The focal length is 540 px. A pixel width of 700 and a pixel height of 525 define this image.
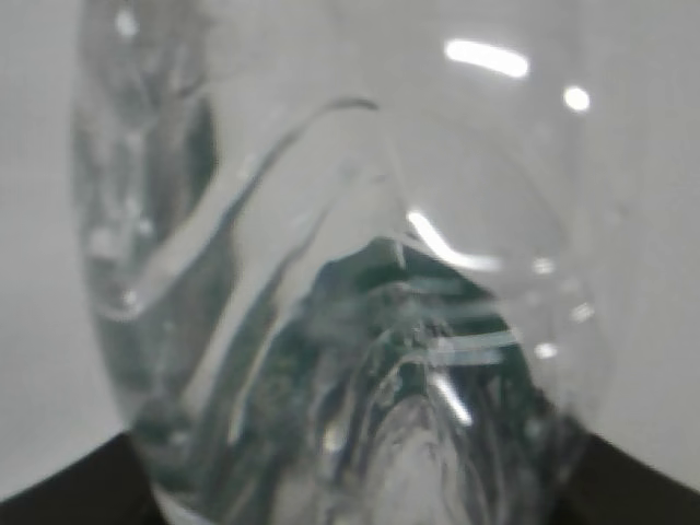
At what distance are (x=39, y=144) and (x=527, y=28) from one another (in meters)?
0.300

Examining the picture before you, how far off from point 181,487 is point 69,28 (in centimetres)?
29.9

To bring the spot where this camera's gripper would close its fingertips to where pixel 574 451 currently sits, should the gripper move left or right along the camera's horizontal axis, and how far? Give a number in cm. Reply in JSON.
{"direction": "right", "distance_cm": 3.2}

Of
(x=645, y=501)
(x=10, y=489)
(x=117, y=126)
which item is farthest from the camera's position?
(x=117, y=126)

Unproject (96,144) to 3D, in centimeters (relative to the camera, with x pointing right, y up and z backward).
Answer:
(-14.8, 5.6, -31.3)

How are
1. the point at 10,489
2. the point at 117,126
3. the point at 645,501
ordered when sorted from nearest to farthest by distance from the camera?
the point at 645,501
the point at 10,489
the point at 117,126

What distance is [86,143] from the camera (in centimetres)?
30.8

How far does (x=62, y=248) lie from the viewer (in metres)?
0.284

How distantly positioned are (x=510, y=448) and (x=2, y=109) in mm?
270

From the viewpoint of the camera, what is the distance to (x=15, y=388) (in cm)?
25.2

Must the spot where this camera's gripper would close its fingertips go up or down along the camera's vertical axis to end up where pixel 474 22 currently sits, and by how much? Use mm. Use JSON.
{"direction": "up", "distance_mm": 170}

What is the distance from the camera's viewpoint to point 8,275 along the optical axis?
0.827 ft

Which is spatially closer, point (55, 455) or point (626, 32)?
point (55, 455)

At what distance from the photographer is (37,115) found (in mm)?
274

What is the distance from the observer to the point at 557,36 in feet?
1.175

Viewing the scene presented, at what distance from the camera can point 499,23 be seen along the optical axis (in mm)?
355

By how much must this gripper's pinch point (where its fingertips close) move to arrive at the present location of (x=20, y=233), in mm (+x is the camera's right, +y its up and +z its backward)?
(-158, 30, -139)

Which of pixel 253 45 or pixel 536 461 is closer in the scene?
pixel 536 461

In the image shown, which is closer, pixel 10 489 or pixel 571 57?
pixel 10 489

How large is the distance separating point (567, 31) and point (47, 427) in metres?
0.384

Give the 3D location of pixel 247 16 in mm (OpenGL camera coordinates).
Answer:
(-66, 143, -343)

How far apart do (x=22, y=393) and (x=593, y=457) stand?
265mm

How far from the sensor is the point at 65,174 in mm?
288

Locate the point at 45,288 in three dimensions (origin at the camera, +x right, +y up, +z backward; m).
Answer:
(-0.154, -0.023, -0.272)

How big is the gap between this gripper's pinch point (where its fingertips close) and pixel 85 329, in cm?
22.7

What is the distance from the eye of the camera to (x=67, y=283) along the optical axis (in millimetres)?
285
